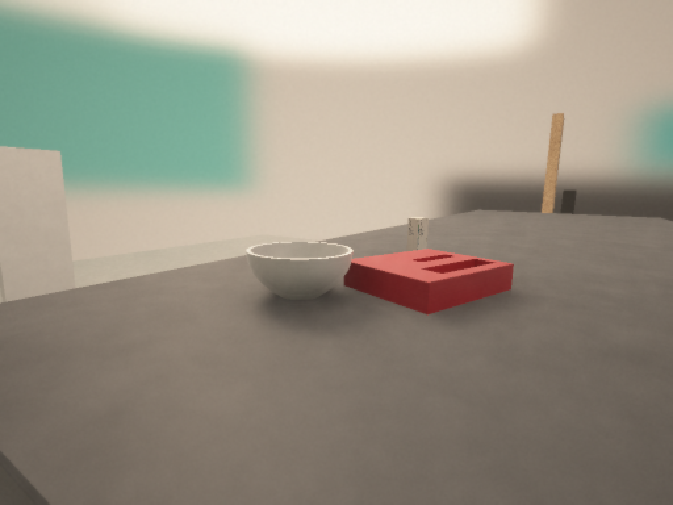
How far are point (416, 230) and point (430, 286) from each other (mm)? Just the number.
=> 265
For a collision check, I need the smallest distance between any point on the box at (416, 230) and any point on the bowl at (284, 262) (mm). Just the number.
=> 208
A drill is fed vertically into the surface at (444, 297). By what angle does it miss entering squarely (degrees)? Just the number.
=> 90
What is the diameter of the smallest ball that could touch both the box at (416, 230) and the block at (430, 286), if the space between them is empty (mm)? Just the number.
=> 89
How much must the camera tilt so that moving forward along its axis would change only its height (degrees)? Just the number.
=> 80
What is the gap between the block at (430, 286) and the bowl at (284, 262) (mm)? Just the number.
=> 7
